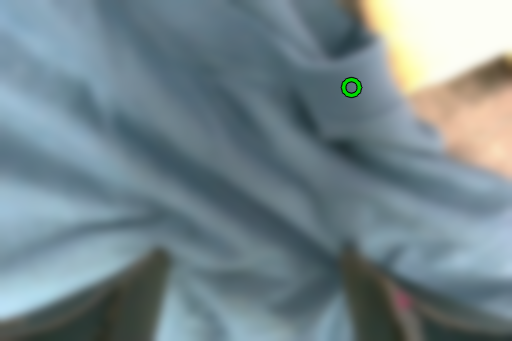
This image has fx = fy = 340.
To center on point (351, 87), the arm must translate right.
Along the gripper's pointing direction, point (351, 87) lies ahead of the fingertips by 1.8 cm.
